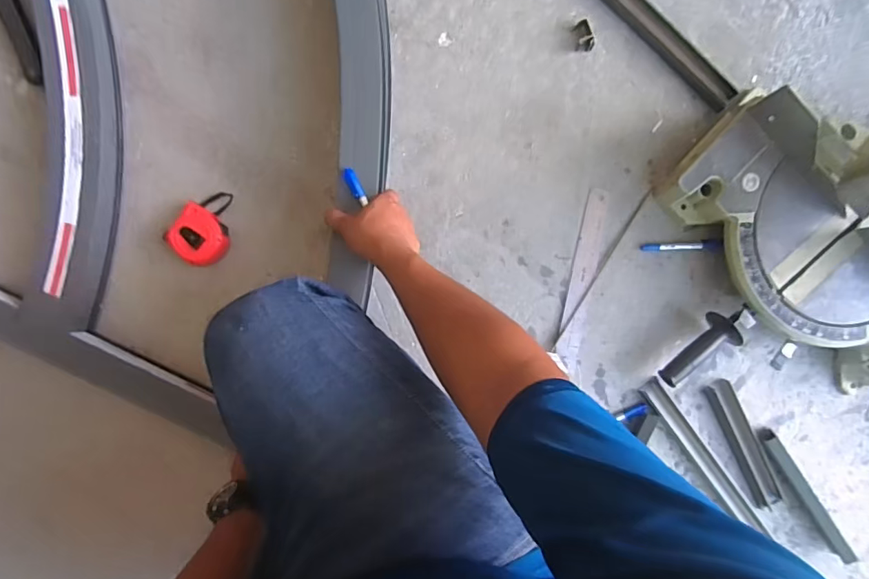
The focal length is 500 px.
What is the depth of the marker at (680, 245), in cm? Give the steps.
Edge pixels: (639, 248), (722, 244)
Physical size across the view ~ 12.7 cm
Size in the image = sqrt((722 - 639)**2 + (248 - 244)**2) = 83 px
Depth = focal length * physical size / size in the image = 500 * 12.7 / 83 = 76.5 cm
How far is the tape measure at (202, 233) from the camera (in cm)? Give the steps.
Edge pixels: (208, 196), (208, 265)
Physical size across the view ~ 9.9 cm
Size in the image = 265 - 196 = 69 px
Depth = focal length * physical size / size in the image = 500 * 9.9 / 69 = 71.7 cm
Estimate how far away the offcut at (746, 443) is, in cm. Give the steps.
Edge pixels: (714, 380), (772, 504)
Physical size across the view ~ 22.1 cm
Size in the image = sqrt((772 - 714)**2 + (504 - 380)**2) = 137 px
Depth = focal length * physical size / size in the image = 500 * 22.1 / 137 = 80.7 cm
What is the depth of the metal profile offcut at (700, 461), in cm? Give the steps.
Edge pixels: (652, 377), (767, 536)
Physical size across the view ~ 31.4 cm
Size in the image = sqrt((767 - 652)**2 + (536 - 377)**2) = 196 px
Depth = focal length * physical size / size in the image = 500 * 31.4 / 196 = 80.1 cm
